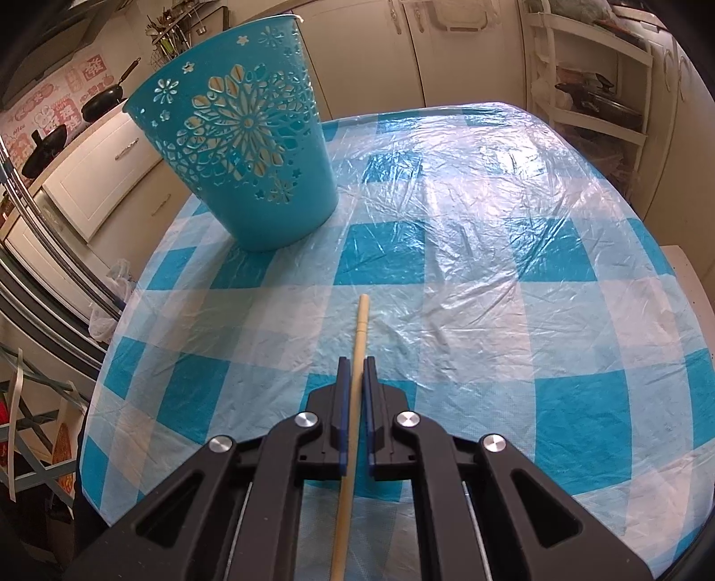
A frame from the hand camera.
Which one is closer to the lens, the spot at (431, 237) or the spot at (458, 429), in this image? The spot at (458, 429).
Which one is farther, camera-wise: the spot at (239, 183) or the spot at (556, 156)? The spot at (556, 156).
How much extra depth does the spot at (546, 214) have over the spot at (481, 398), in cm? Around 4.8cm.
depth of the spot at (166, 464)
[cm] Around 11.9cm.
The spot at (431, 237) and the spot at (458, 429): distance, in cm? Around 11.7cm.
